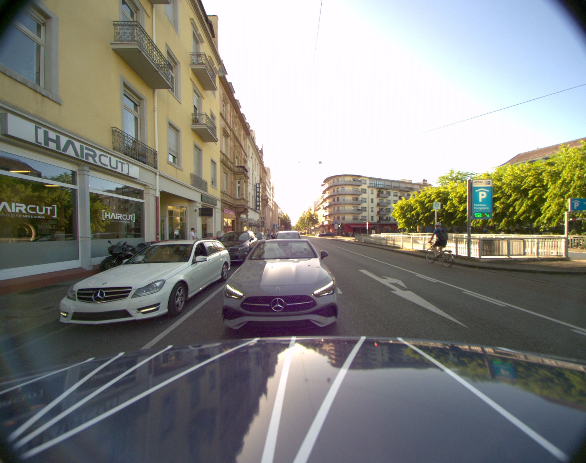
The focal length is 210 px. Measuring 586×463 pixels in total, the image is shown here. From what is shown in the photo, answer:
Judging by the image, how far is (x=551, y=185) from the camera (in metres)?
15.1

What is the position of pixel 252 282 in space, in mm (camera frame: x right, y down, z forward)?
(-666, 784, 3317)

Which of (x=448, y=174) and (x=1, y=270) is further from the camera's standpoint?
(x=448, y=174)

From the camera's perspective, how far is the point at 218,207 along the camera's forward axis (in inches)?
725

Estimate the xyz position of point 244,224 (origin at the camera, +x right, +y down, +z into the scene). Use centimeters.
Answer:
(-724, -129, 3002)

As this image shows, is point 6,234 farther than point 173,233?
No

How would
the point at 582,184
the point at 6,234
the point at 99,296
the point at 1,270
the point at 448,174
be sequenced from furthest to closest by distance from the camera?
the point at 448,174 → the point at 582,184 → the point at 6,234 → the point at 1,270 → the point at 99,296

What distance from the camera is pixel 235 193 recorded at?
2368 cm

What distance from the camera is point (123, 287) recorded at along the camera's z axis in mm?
3527

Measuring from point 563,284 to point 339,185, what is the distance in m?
57.4

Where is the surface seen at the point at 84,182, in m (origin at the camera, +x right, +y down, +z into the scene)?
(-6.78, -1.67, 6.65)

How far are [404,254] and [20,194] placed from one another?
2054cm

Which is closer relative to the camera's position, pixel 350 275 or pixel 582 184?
pixel 350 275

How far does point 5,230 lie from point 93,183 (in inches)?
215

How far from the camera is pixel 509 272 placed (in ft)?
25.8

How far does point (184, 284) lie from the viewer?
4.26 meters

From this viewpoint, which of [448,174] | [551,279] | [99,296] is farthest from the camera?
[448,174]

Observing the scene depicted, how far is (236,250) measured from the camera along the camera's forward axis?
950 centimetres

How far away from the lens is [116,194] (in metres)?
10.9

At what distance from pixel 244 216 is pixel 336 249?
14566 mm

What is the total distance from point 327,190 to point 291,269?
2762 inches

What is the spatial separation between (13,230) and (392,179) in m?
75.3

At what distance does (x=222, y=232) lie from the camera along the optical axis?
719 inches
